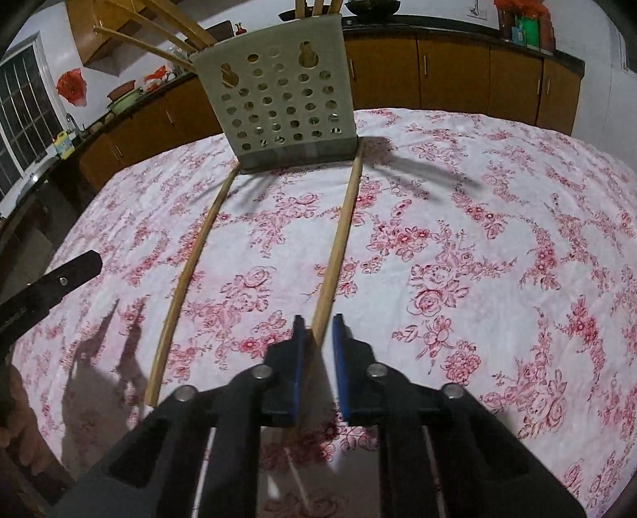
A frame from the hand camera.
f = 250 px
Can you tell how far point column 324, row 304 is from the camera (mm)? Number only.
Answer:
137
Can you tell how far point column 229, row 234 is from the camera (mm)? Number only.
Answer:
193
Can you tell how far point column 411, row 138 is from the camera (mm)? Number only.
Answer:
242
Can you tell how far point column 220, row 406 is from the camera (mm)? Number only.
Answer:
61
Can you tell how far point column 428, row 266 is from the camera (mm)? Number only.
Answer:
142
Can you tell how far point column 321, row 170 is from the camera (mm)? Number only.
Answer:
226
